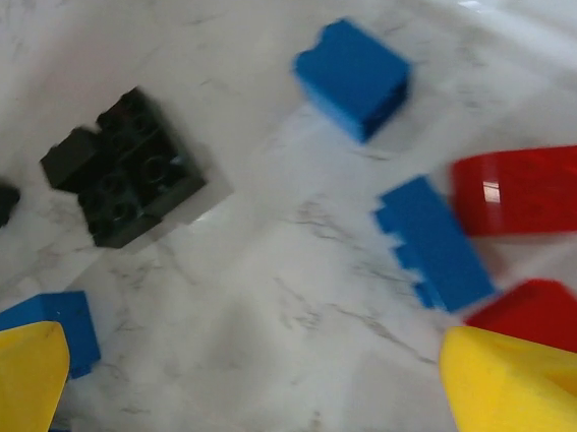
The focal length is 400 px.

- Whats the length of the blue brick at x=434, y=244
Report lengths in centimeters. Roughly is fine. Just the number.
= 5
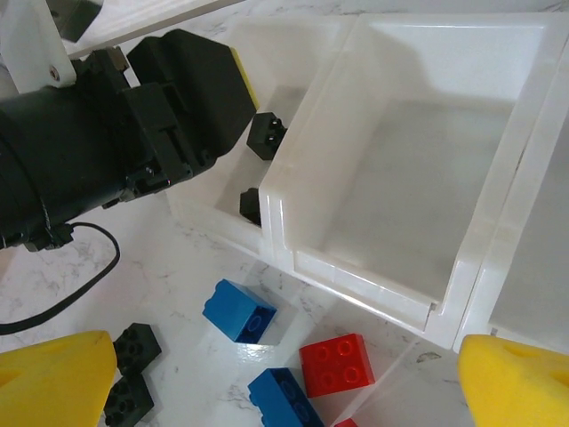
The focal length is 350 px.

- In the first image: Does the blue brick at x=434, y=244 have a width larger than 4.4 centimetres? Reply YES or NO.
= NO
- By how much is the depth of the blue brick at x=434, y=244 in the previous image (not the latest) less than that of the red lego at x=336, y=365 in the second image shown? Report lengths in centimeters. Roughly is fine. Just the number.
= 8
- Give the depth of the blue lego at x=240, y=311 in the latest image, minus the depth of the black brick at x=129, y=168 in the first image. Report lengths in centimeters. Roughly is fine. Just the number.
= 5
